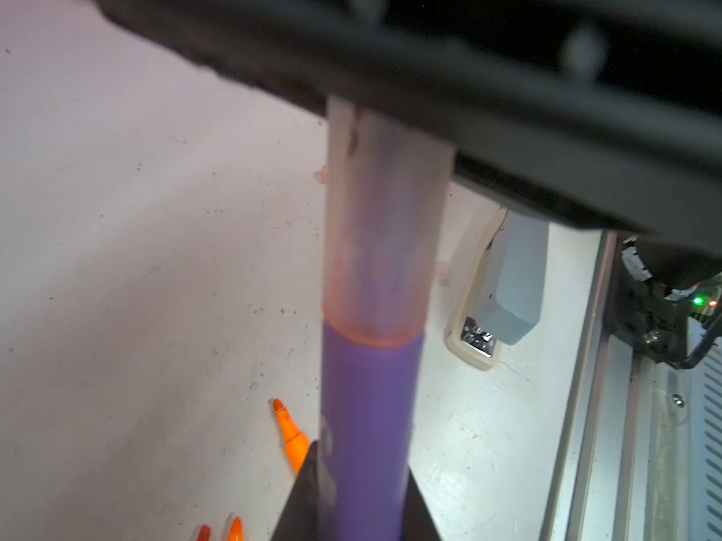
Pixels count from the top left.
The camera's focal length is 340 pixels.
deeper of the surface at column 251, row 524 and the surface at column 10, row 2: surface at column 10, row 2
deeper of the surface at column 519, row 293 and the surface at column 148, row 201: surface at column 148, row 201
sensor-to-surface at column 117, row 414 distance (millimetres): 202
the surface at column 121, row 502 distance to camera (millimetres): 183
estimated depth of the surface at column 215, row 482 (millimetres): 196
